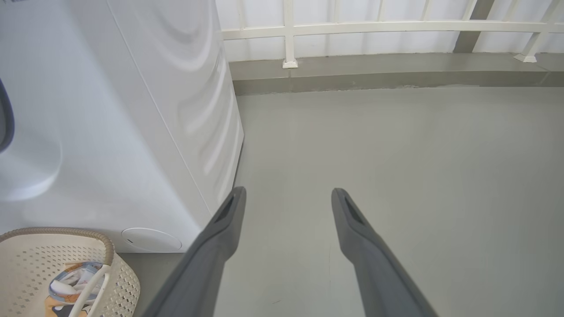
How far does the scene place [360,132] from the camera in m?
0.684

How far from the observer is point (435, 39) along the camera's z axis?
0.975m

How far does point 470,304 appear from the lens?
0.327 metres

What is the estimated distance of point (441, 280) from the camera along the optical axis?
1.174 ft

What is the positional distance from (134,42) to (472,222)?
0.632 meters

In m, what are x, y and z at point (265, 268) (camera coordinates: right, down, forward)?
(-0.032, 0.207, 0.404)

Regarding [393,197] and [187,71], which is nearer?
[187,71]

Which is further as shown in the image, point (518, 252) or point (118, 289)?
point (518, 252)

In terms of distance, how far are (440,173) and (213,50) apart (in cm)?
60.5

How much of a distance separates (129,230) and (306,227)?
0.328 m

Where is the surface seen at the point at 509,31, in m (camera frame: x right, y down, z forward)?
(0.938, -0.533, 0.828)

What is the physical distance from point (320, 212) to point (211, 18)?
1.553ft

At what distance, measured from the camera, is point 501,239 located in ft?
1.294

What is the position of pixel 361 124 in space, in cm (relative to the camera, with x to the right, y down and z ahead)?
(26.1, -11.5, 71.5)

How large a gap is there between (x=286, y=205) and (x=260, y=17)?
74.0cm

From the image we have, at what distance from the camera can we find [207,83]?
40.3 cm

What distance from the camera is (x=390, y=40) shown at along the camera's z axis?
3.214ft

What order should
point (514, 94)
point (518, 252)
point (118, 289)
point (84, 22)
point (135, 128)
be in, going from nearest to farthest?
point (84, 22)
point (135, 128)
point (118, 289)
point (518, 252)
point (514, 94)

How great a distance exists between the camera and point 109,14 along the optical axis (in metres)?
0.180

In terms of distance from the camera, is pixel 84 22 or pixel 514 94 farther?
pixel 514 94

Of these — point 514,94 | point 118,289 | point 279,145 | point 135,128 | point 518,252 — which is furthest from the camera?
point 514,94

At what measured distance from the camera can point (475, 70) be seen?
0.833 metres

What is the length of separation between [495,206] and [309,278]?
0.433m
